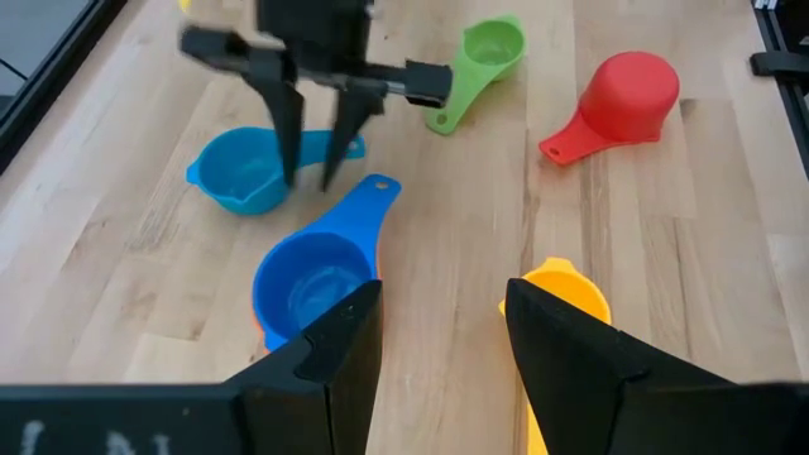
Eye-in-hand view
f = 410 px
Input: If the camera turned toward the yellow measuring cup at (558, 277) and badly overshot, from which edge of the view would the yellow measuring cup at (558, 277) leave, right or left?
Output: left
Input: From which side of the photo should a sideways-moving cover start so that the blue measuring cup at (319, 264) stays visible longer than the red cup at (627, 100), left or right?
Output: right
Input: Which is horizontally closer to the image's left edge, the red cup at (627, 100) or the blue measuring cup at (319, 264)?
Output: the blue measuring cup
